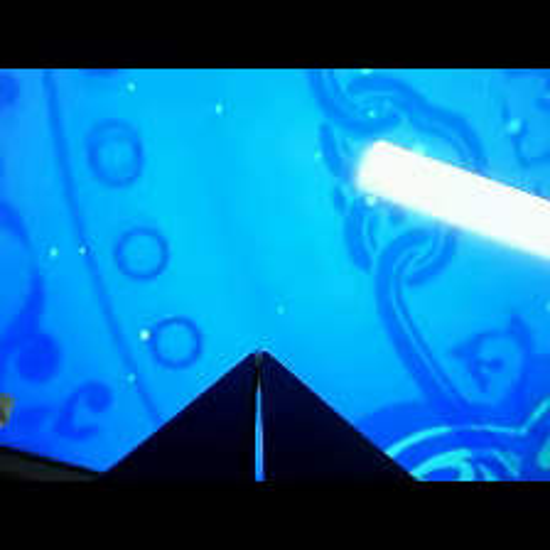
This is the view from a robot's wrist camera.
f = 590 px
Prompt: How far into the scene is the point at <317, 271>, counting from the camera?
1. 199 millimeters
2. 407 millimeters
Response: 2

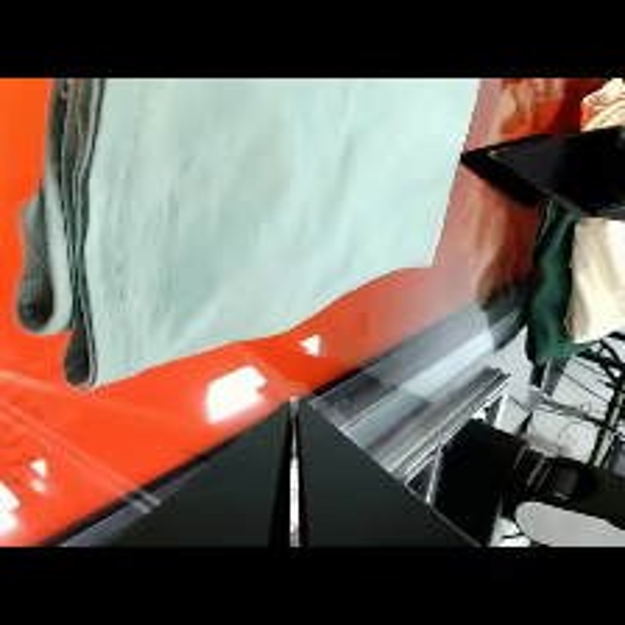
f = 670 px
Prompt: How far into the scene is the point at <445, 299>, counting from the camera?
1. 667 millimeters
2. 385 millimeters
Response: 1

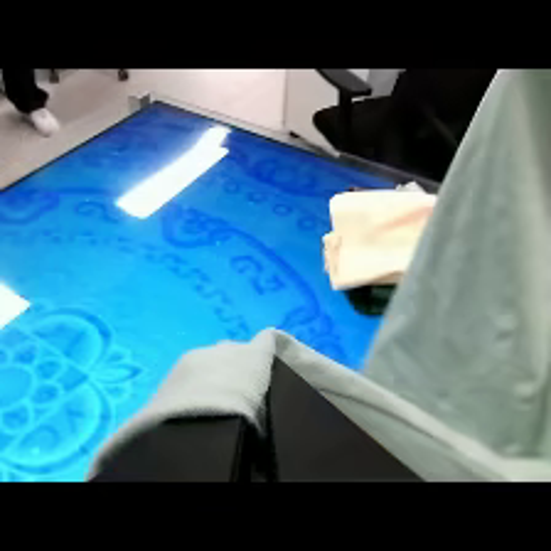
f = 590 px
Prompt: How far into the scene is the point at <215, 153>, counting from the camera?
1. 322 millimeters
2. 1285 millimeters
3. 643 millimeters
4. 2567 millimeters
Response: 2

